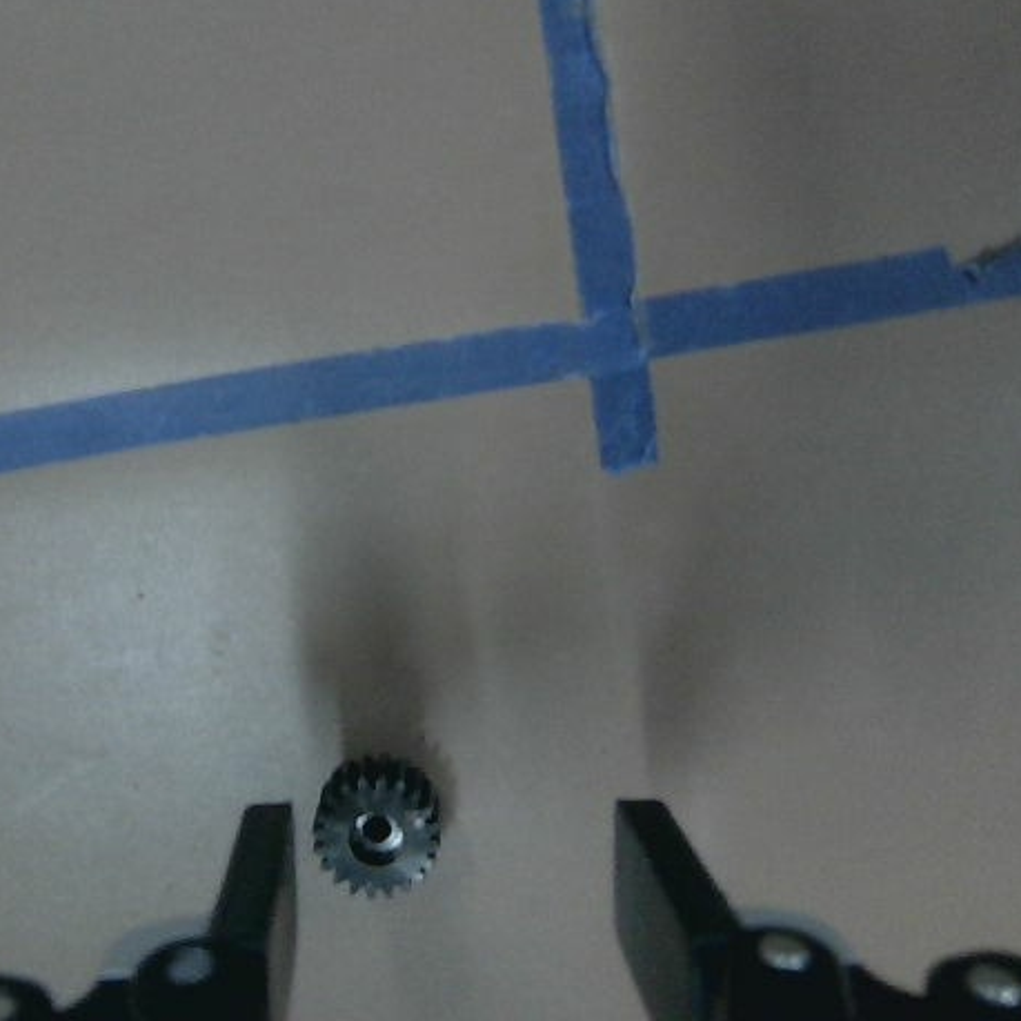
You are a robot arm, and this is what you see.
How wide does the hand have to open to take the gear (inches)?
0.8 inches
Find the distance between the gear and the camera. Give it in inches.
6.9 inches
